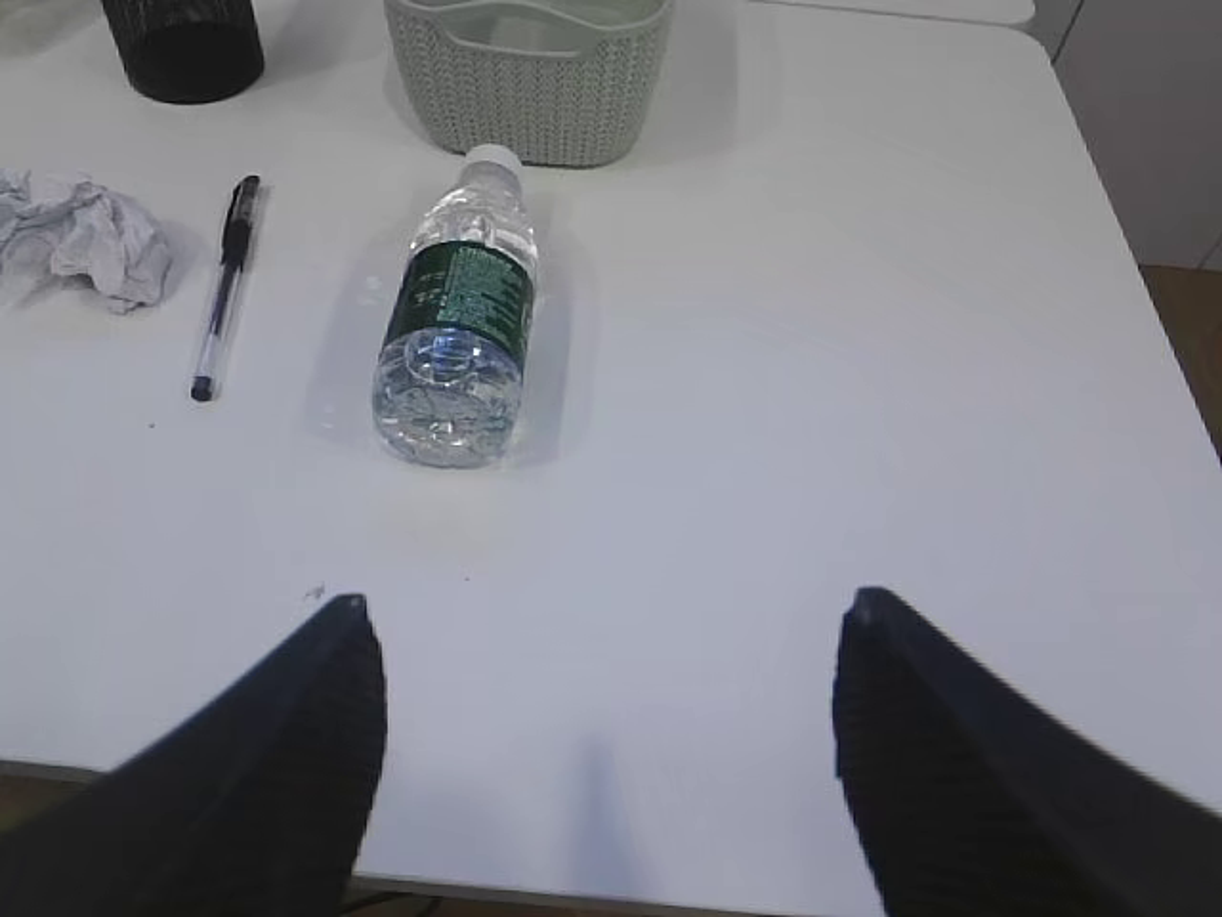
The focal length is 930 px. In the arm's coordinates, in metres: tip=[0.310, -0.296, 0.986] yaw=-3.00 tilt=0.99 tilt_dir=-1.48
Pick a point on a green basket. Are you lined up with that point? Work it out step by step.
Green basket: pixel (527, 73)
Going straight down, the gripper lands at: (547, 864)
Error right in the image ≈ -0.017 m
Error up in the image ≈ 0.363 m
Image right, in the arm's axes = (cos(yaw), sin(yaw)) = (cos(-3.00), sin(-3.00)) = (-0.990, -0.141)
Image up, in the arm's axes = (-sin(yaw), cos(yaw)) = (0.141, -0.990)
Move = error right · image right + error up · image up = -0.017 · (-0.990, -0.141) + 0.363 · (0.141, -0.990) = (0.068, -0.357) m
New position = tip + move = (0.310, -0.296) + (0.068, -0.357) = (0.378, -0.653) m
Distance to move = √(0.068² + (-0.357)²) = 0.363 m
Lined up (within 0.02 m)? 0.363 ≥ 0.02, so no
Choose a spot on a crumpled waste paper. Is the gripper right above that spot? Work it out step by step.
Crumpled waste paper: pixel (81, 235)
Going straight down, the gripper lands at: (547, 864)
Error right in the image ≈ -0.215 m
Error up in the image ≈ 0.262 m
Image right, in the arm's axes = (cos(yaw), sin(yaw)) = (cos(-3.00), sin(-3.00)) = (-0.990, -0.141)
Image up, in the arm's axes = (-sin(yaw), cos(yaw)) = (0.141, -0.990)
Move = error right · image right + error up · image up = -0.215 · (-0.990, -0.141) + 0.262 · (0.141, -0.990) = (0.250, -0.229) m
New position = tip + move = (0.310, -0.296) + (0.250, -0.229) = (0.560, -0.525) m
Distance to move = √(0.250² + (-0.229)²) = 0.339 m
Lined up (within 0.02 m)? 0.339 ≥ 0.02, so no
